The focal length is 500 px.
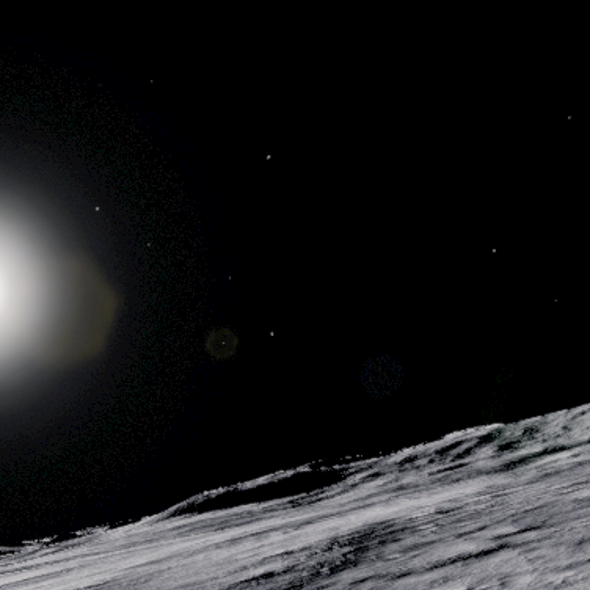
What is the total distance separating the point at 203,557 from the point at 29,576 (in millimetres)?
29376

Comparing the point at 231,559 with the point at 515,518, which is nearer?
the point at 515,518

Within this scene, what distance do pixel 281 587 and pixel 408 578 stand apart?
161 inches

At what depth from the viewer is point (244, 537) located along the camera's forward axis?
31999mm

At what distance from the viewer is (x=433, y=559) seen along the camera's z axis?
1227 cm

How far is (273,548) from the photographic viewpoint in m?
21.1

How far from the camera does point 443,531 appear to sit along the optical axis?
15.8m

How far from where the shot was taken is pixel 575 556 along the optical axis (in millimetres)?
9639

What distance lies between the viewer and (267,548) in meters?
21.6

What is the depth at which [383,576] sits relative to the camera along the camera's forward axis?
11770 mm

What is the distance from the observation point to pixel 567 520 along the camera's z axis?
13006 millimetres

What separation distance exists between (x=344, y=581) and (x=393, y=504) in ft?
69.0

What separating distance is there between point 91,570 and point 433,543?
29754 mm

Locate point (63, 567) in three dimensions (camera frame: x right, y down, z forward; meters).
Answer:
(-22.05, 26.44, 44.42)

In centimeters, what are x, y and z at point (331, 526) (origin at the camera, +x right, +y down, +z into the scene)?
(195, 1248, 2496)

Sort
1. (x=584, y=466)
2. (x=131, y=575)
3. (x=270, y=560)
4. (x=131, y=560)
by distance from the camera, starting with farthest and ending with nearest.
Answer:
(x=131, y=560) → (x=584, y=466) → (x=131, y=575) → (x=270, y=560)

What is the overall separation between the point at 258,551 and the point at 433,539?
962 centimetres

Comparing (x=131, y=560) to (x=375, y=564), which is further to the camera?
(x=131, y=560)

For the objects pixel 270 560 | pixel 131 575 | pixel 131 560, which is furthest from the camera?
pixel 131 560

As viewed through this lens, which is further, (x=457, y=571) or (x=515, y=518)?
(x=515, y=518)

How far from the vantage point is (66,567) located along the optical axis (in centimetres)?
4343

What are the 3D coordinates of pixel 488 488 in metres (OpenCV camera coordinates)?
(10.80, 11.14, 26.79)

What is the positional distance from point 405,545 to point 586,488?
25.1ft
